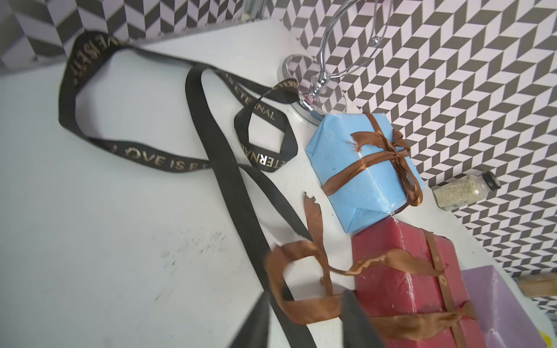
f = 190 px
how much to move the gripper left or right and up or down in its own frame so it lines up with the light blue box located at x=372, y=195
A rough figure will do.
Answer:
10 cm to the right and 4 cm down
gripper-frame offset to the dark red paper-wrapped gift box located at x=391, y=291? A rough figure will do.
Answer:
11 cm to the right, 11 cm down and 8 cm forward
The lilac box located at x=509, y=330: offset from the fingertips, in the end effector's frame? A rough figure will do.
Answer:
31 cm to the right, 21 cm down and 9 cm forward
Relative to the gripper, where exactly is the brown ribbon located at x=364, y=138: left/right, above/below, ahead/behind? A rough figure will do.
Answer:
11 cm to the right, 2 cm up and 21 cm forward
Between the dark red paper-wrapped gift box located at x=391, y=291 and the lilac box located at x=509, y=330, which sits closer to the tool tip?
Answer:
the dark red paper-wrapped gift box
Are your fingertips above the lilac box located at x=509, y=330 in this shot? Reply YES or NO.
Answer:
YES
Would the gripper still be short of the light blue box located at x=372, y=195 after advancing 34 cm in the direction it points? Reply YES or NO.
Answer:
NO
